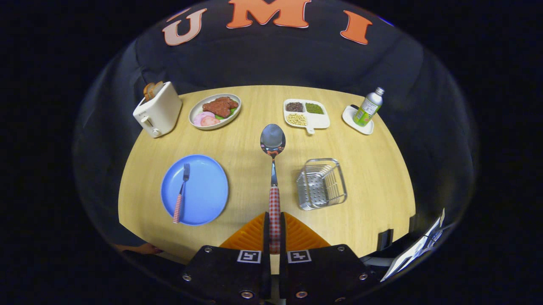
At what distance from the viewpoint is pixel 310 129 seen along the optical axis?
1.277 ft

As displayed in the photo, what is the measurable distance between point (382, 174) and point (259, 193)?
0.366 metres

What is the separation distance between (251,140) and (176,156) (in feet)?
0.804

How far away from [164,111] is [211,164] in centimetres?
29.2

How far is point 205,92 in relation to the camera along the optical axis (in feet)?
1.822

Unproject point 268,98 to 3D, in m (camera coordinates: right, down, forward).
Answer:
(-0.028, -0.273, 0.513)

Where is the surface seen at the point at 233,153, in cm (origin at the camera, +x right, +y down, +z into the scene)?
(-11.3, -1.5, 36.5)

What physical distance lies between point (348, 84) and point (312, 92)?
0.270m

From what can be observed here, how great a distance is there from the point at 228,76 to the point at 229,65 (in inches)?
3.24

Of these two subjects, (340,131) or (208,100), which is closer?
(340,131)

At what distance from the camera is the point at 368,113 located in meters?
0.367

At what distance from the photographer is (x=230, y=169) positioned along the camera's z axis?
0.338m

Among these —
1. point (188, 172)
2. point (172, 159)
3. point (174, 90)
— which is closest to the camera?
point (188, 172)

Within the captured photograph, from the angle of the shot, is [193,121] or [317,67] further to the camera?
[317,67]

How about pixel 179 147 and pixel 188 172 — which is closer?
pixel 188 172

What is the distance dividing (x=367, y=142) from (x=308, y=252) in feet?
1.507

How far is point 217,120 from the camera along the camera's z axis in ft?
1.386

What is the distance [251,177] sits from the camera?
1.073 ft

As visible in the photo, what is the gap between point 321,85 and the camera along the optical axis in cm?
62.7

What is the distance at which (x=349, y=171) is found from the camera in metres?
0.335

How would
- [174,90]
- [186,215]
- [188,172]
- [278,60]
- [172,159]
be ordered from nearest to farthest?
[186,215] < [188,172] < [172,159] < [174,90] < [278,60]

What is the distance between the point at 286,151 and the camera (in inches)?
14.47

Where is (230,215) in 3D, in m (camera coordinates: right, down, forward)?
(-0.101, 0.148, 0.274)
